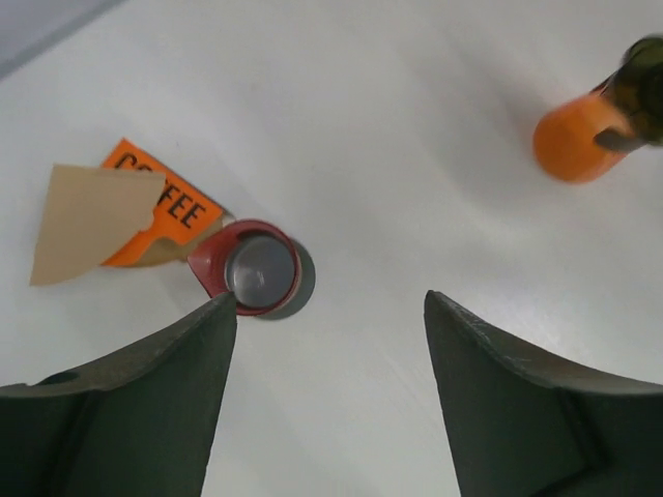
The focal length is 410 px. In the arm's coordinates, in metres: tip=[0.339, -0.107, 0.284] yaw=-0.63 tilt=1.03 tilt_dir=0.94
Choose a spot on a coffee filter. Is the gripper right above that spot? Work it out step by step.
Coffee filter: at (84, 222)
Spot straight below the gripper: (334, 306)
Offset right in the picture: about -0.229 m
Offset up in the picture: about 0.078 m
Picture right, in the arm's axes = (cos(yaw), sin(yaw)) = (cos(-0.63), sin(-0.63)) = (0.808, -0.589)
Picture up, in the arm's axes = (-sin(yaw), cos(yaw)) = (0.589, 0.808)
Move = offset right * picture right + offset up * picture up = -0.229 * (0.808, -0.589) + 0.078 * (0.589, 0.808) = (-0.139, 0.198) m
Goal = tip + move = (0.339, -0.107) + (-0.139, 0.198) = (0.200, 0.091) m
Distance to move = sqrt((-0.139)^2 + 0.198^2) = 0.242 m
Lined up (within 0.02 m)? 0.242 >= 0.02, so no
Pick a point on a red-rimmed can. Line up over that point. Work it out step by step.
Red-rimmed can: at (260, 273)
Spot straight below the gripper: (334, 306)
Offset right in the picture: about -0.074 m
Offset up in the picture: about 0.033 m
Picture right, in the arm's axes = (cos(yaw), sin(yaw)) = (cos(-0.63), sin(-0.63)) = (0.808, -0.589)
Picture up, in the arm's axes = (-sin(yaw), cos(yaw)) = (0.589, 0.808)
Move = offset right * picture right + offset up * picture up = -0.074 * (0.808, -0.589) + 0.033 * (0.589, 0.808) = (-0.040, 0.070) m
Goal = tip + move = (0.339, -0.107) + (-0.040, 0.070) = (0.299, -0.037) m
Distance to move = sqrt((-0.040)^2 + 0.070^2) = 0.081 m
Lined up before moving (within 0.02 m)? 0.081 >= 0.02, so no
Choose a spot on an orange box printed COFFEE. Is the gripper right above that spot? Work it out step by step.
Orange box printed COFFEE: at (171, 207)
Spot straight below the gripper: (334, 306)
Offset right in the picture: about -0.150 m
Offset up in the picture: about 0.092 m
Picture right, in the arm's axes = (cos(yaw), sin(yaw)) = (cos(-0.63), sin(-0.63)) = (0.808, -0.589)
Picture up, in the arm's axes = (-sin(yaw), cos(yaw)) = (0.589, 0.808)
Move = offset right * picture right + offset up * picture up = -0.150 * (0.808, -0.589) + 0.092 * (0.589, 0.808) = (-0.067, 0.163) m
Goal = tip + move = (0.339, -0.107) + (-0.067, 0.163) = (0.272, 0.056) m
Distance to move = sqrt((-0.067)^2 + 0.163^2) = 0.176 m
Lined up (within 0.02 m)? 0.176 >= 0.02, so no
